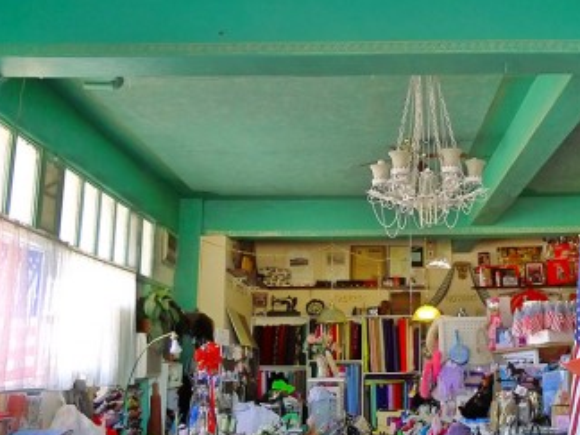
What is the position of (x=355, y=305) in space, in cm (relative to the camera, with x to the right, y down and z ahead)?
(88, 117, 1071)

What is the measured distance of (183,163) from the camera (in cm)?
771

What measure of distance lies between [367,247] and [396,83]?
564 centimetres

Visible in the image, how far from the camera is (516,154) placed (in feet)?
19.9

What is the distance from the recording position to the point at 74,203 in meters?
6.25

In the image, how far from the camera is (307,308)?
10.8m

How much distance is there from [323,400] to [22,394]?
2.94m

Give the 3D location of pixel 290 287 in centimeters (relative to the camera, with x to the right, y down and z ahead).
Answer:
(3, 93, 1082)

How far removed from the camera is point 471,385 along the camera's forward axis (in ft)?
23.7

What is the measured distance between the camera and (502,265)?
1021 cm

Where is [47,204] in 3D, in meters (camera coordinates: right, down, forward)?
(-1.62, -0.09, 5.64)

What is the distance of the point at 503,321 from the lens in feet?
23.0

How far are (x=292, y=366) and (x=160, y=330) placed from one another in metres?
2.93

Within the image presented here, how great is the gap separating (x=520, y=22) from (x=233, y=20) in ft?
4.71

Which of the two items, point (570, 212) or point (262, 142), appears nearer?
point (262, 142)

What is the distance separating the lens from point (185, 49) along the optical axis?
3961mm

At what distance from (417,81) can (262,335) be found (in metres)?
5.86

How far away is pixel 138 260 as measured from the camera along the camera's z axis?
7738 mm

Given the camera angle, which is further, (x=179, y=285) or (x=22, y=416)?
(x=179, y=285)

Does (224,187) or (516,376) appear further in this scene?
(224,187)

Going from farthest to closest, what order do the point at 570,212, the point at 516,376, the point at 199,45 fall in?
the point at 570,212, the point at 516,376, the point at 199,45

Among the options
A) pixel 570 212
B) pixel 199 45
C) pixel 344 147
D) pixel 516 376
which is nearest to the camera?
pixel 199 45

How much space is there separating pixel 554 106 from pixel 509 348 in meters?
2.40
